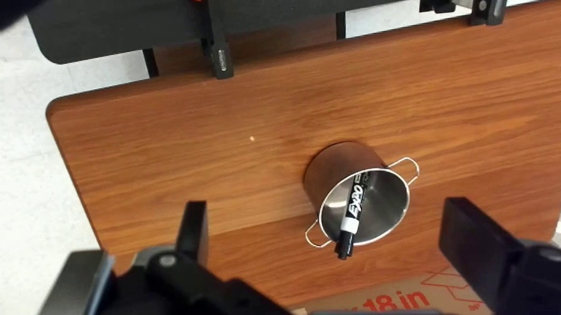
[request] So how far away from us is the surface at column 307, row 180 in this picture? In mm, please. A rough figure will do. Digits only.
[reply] 490
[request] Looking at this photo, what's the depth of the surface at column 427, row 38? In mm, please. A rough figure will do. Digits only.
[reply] 454
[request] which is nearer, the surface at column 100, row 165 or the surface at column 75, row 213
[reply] surface at column 100, row 165
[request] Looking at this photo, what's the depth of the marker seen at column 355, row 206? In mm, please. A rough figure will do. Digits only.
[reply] 468
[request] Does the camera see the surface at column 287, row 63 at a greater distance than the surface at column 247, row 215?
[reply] No.
